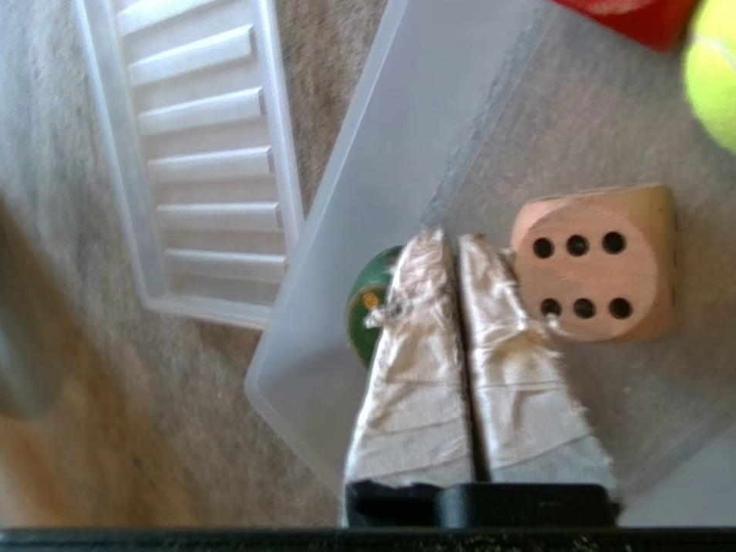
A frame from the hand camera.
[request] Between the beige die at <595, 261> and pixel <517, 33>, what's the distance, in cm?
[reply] 11.5 centimeters
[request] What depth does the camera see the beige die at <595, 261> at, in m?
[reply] 0.152 meters
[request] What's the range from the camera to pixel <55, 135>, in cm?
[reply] 48.6 centimeters
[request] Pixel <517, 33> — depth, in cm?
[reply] 20.8 centimeters
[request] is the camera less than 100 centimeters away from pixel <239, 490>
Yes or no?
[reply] yes
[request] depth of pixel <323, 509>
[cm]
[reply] 36.5 centimeters
